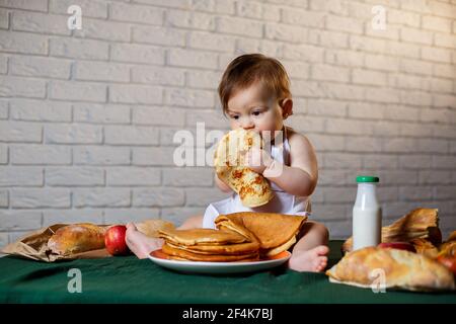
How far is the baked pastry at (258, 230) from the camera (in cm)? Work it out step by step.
Edge pixels: (214, 223), (300, 230)
Physical span ≈ 20.4 cm
Span in pixels = sqrt((300 - 214)^2 + (230 - 223)^2) = 86 px
Focal length ≈ 510 px
Distance = focal length * physical span / span in pixels = 510 * 20.4 / 86 = 121.0 cm
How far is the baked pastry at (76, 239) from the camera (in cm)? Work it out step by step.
Edge pixels: (46, 244), (105, 232)
Physical span ≈ 16.6 cm
Span in pixels = sqrt((105 - 46)^2 + (244 - 232)^2) = 60 px
Distance = focal length * physical span / span in pixels = 510 * 16.6 / 60 = 141.1 cm
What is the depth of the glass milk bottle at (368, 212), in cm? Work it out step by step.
Edge pixels: (367, 175), (367, 247)
Physical span ≈ 15.2 cm
Span in pixels = 247 - 175 = 72 px
Distance = focal length * physical span / span in pixels = 510 * 15.2 / 72 = 107.7 cm
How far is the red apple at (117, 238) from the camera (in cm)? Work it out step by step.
Edge pixels: (116, 224), (116, 255)
Physical span ≈ 8.5 cm
Span in pixels = 255 - 224 = 31 px
Distance = focal length * physical span / span in pixels = 510 * 8.5 / 31 = 139.8 cm
